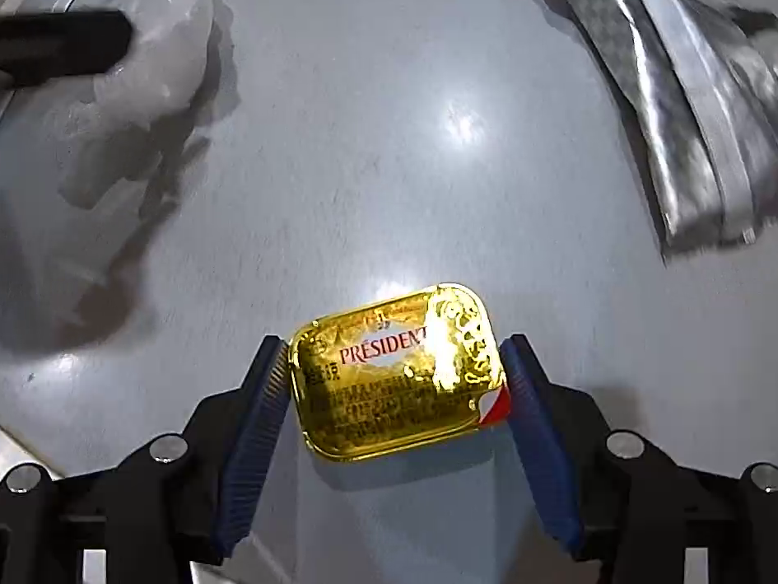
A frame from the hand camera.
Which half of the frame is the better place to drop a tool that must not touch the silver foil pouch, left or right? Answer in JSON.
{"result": "left"}
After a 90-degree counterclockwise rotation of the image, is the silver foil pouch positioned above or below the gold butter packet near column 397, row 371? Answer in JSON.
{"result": "above"}
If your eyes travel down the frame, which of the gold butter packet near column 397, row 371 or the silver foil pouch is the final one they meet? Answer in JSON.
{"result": "the gold butter packet"}
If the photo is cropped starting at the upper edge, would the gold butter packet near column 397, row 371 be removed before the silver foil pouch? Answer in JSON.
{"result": "no"}
